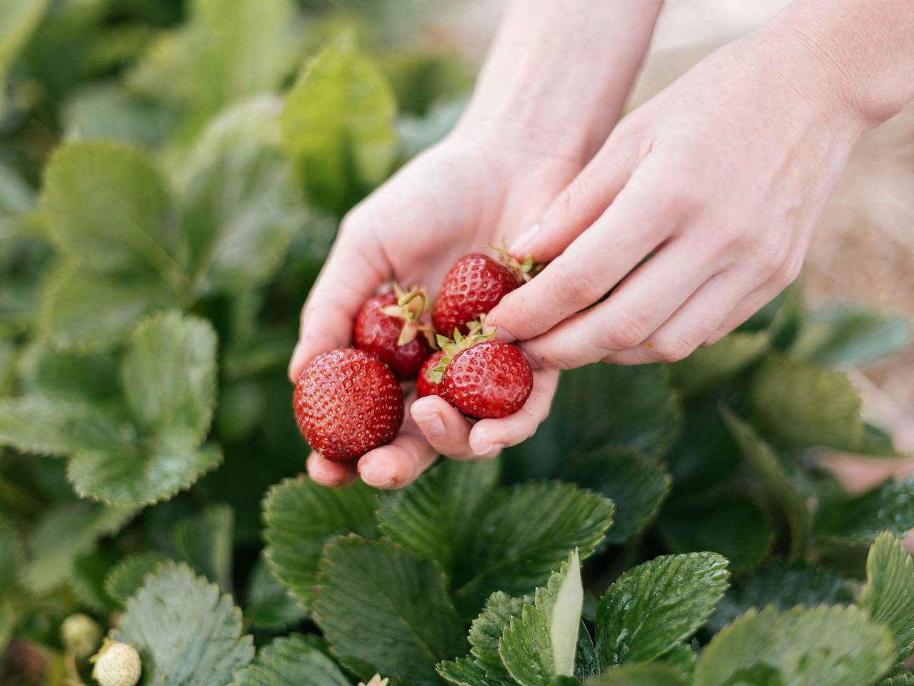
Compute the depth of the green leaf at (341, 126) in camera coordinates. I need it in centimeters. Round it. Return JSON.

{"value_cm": 46}

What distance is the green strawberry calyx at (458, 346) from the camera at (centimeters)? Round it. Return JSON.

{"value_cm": 34}

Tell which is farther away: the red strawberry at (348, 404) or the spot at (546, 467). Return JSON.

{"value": "spot at (546, 467)"}

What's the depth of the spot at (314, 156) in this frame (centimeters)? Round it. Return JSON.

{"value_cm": 46}

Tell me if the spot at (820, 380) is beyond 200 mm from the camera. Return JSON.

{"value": true}

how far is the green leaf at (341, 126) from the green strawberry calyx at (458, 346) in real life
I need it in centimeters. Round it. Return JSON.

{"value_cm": 16}

